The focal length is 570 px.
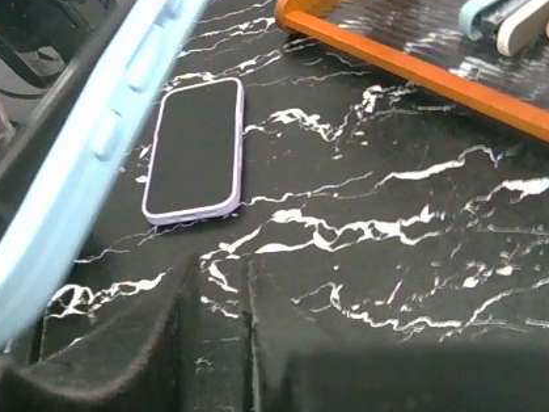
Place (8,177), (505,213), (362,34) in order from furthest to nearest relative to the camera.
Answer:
(362,34), (505,213), (8,177)

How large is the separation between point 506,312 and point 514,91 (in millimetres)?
181

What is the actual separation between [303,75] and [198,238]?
186 mm

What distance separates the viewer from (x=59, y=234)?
75mm

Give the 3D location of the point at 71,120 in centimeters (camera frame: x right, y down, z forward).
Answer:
(-2.8, -1.2, 7.7)

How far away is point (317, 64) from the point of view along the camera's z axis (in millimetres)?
510

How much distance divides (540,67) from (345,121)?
0.495ft

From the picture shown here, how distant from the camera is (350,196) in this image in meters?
0.407

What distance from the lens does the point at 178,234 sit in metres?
0.421

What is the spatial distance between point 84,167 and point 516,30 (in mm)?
419

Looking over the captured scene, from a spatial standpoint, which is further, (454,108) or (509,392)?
(454,108)

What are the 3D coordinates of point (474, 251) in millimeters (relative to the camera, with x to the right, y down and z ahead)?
(124, 28, 359)

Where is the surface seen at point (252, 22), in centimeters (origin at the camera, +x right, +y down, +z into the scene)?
(-2.4, -18.7, 57.8)

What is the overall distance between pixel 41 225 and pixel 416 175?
0.360 meters

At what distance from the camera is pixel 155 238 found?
1.387ft

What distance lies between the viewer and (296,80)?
50.3cm

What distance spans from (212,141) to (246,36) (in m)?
0.160

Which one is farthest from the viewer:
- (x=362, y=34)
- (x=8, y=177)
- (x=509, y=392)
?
(x=362, y=34)

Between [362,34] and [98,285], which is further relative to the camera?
[362,34]

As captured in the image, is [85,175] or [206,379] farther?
[206,379]

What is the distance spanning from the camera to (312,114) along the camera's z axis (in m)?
0.471

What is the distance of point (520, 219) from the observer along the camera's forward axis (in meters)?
0.365

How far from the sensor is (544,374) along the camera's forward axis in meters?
0.034
